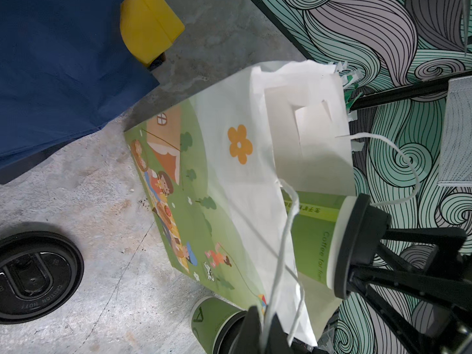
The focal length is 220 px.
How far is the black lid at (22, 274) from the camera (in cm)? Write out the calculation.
Real size ≈ 8.6 cm
Endpoints: (7, 237), (39, 317)
Size in pixels = √((39 - 7)² + (317 - 237)²) = 86 px
Distance from the camera = focal length × real size / size in pixels = 220 × 8.6 / 86 = 22.0 cm
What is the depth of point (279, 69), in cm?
13.9
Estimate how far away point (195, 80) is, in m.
0.38
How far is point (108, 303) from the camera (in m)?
0.30
